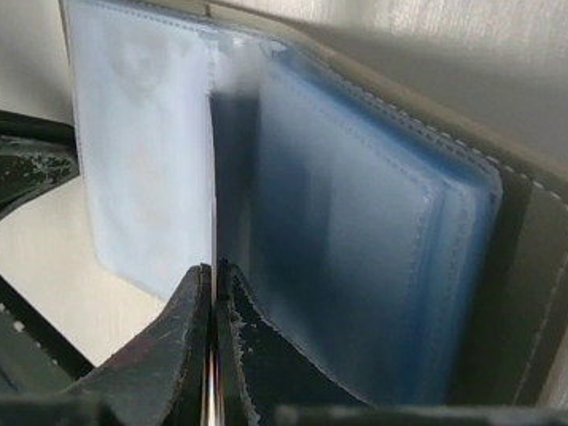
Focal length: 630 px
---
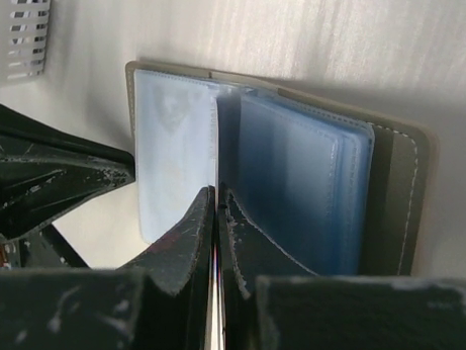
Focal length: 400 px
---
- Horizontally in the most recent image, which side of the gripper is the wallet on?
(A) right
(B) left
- A
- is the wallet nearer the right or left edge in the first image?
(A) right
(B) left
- A
